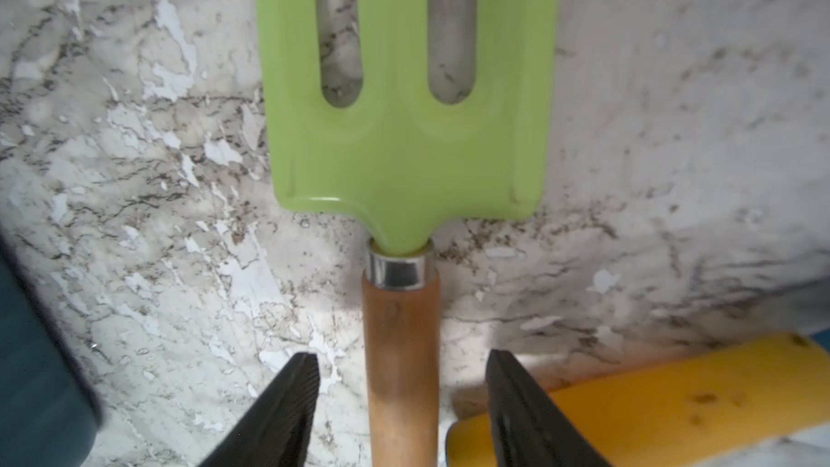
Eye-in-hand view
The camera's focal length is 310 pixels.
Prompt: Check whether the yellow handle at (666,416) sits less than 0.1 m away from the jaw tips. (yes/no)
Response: Yes

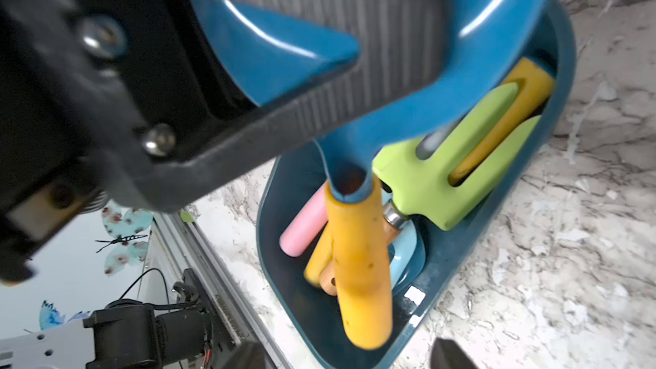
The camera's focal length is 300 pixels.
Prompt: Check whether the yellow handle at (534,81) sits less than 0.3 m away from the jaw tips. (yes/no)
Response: Yes

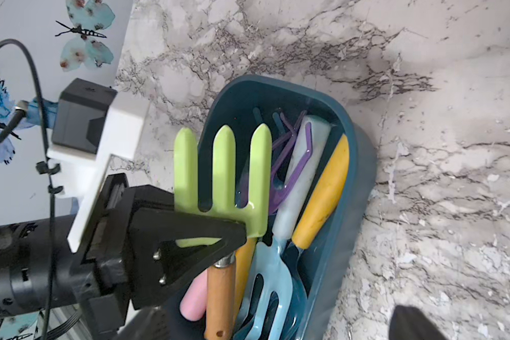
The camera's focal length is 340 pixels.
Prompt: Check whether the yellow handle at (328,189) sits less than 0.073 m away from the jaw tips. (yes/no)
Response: No

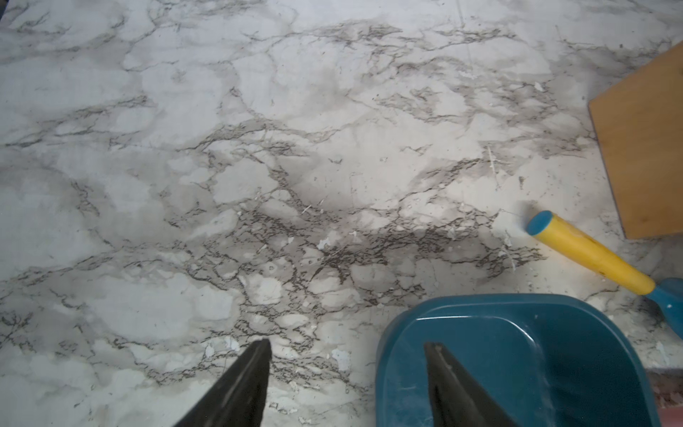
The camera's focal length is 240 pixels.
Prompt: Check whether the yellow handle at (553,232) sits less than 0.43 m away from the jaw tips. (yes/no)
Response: Yes

